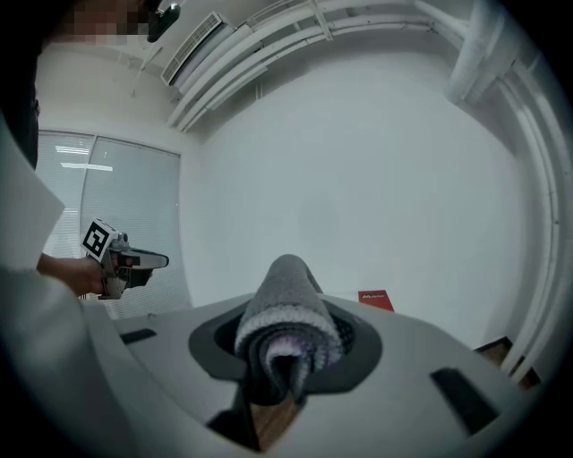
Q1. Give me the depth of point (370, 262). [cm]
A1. 72.9 cm

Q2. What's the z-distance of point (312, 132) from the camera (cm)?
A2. 86.6 cm

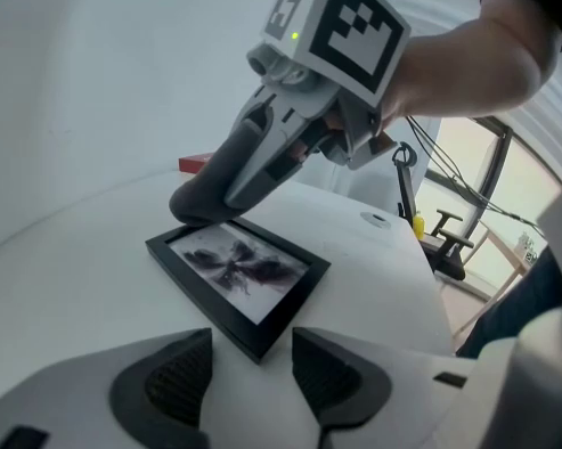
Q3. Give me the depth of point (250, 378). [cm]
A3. 7.5 cm

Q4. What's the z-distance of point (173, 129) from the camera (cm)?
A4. 38.2 cm

